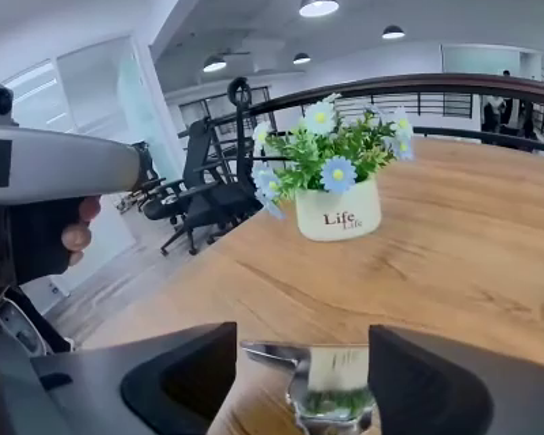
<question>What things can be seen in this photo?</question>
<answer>A potted plant with pale blue flowers, a wooden table, black office chairs, ceiling lamps, part of a hand, and gripper jaws are in view.</answer>
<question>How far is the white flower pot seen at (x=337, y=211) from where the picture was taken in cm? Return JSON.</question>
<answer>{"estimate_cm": 25}</answer>
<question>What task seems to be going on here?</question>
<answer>The gripper seems to be approaching the potted flowers on the table, perhaps to pick them up.</answer>
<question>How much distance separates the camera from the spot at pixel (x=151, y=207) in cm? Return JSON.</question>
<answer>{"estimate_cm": 158}</answer>
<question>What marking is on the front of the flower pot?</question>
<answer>The word "Life", printed twice</answer>
